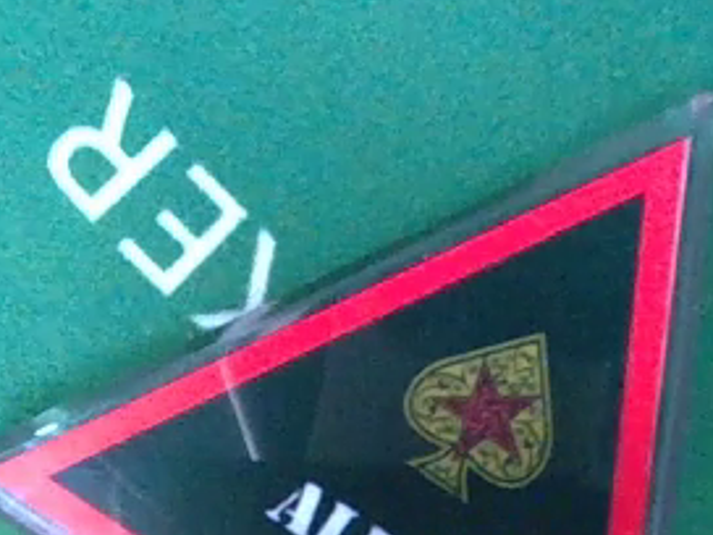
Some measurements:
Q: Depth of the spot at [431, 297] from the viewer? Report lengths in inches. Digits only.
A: 3.1
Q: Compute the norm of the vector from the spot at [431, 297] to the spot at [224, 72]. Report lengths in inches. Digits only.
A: 1.1
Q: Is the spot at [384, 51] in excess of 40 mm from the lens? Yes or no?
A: Yes.
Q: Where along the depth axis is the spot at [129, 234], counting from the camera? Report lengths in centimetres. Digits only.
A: 9.2
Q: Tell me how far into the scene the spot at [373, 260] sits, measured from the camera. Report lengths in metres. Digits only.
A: 0.089
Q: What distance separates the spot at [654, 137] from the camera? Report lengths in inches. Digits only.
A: 3.1
